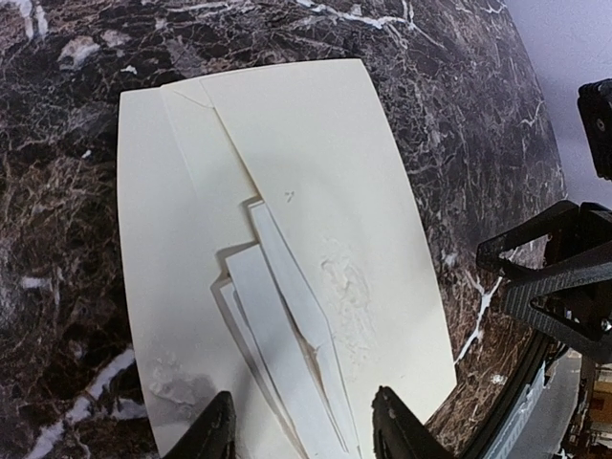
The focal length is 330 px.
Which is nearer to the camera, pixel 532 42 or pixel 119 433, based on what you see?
pixel 119 433

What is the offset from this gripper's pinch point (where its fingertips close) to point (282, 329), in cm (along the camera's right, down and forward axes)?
(-0.8, -1.6, 3.1)

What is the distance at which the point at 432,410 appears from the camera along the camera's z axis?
182 mm

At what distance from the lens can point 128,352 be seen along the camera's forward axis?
0.314 ft

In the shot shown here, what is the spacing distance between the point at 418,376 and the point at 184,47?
0.205 m

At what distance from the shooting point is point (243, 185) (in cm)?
12.1

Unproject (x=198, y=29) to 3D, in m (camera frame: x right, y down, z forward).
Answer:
(-0.041, -0.084, 0.114)

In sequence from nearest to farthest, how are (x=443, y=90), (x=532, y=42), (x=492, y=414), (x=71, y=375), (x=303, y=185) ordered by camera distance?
(x=71, y=375) → (x=303, y=185) → (x=443, y=90) → (x=492, y=414) → (x=532, y=42)

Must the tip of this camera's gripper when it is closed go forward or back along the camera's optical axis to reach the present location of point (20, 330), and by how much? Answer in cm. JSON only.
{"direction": "back", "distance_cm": 1.7}

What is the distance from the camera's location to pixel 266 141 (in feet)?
0.419

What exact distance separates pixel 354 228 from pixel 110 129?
0.359ft

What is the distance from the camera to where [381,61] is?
17.3cm

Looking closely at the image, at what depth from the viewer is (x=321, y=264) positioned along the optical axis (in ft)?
0.449

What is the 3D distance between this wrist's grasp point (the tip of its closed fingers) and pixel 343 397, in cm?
5.4

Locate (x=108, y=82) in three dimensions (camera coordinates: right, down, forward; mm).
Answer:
(-68, -53, 95)

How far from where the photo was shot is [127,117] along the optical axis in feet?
0.325

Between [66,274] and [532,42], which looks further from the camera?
[532,42]

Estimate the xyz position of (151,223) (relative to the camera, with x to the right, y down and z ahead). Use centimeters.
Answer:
(-4.9, -0.3, 10.2)

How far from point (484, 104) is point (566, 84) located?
381 millimetres

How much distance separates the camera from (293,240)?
0.427ft

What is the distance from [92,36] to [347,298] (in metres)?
0.152

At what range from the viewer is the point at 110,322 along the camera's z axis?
0.094 metres

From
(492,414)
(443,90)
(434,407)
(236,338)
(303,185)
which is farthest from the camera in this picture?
(492,414)

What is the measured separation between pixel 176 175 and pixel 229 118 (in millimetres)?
32

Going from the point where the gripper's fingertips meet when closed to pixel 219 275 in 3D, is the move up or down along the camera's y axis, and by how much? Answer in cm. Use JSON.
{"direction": "up", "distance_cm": 3.8}

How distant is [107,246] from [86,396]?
5.3 cm
